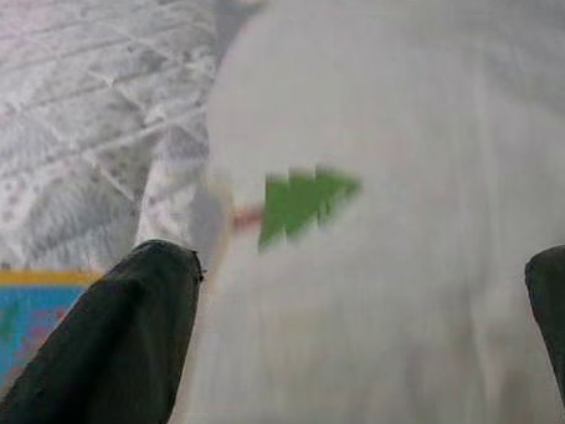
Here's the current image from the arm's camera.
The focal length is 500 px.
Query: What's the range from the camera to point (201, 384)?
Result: Close to 19.3 centimetres.
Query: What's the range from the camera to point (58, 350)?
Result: Close to 6.5 centimetres.
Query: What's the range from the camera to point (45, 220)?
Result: Close to 41.0 centimetres.
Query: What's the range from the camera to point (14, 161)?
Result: Close to 46.9 centimetres.
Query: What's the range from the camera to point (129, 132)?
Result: Close to 51.3 centimetres.
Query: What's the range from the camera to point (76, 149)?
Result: Close to 48.7 centimetres.
